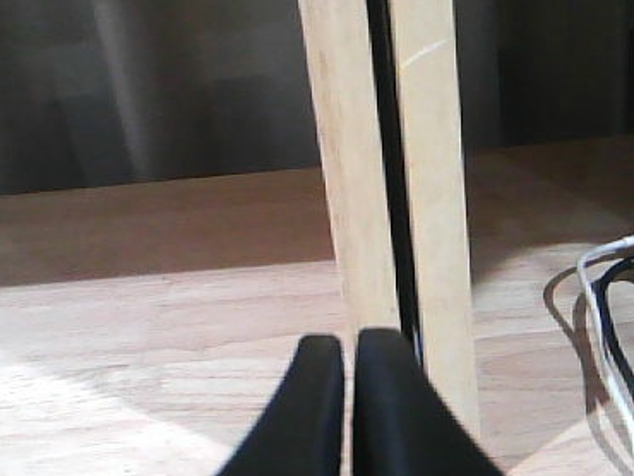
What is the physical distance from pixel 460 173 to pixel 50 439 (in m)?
0.22

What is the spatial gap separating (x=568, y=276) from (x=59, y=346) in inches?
10.06

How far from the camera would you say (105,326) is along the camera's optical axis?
443mm

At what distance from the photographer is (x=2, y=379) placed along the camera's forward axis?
1.360 ft

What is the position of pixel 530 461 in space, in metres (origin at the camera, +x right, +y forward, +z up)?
(0.081, 0.327, -0.084)

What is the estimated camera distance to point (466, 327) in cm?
28.5

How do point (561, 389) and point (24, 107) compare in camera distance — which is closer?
point (561, 389)

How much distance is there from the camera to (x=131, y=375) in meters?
0.40

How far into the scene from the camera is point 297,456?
0.274ft

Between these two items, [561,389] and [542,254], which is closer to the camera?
[561,389]

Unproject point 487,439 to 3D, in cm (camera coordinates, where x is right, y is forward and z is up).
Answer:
(6.7, 33.9, -7.9)

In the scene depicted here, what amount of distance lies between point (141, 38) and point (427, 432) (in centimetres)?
57.8

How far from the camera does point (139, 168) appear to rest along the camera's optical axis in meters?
0.66

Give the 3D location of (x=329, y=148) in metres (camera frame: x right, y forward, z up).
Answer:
(0.004, 0.247, 0.026)

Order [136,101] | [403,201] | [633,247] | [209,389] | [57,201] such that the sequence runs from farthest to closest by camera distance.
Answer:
[136,101]
[57,201]
[633,247]
[209,389]
[403,201]

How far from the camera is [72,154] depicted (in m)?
0.69

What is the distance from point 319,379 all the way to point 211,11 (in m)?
0.57

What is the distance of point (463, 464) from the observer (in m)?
0.08

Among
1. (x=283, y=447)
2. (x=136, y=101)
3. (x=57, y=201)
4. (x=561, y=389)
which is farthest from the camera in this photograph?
(x=136, y=101)

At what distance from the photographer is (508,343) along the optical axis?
1.270ft

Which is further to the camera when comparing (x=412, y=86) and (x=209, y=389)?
(x=209, y=389)

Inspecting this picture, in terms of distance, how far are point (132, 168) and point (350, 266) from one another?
43.6 centimetres

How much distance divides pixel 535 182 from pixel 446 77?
29.6 centimetres
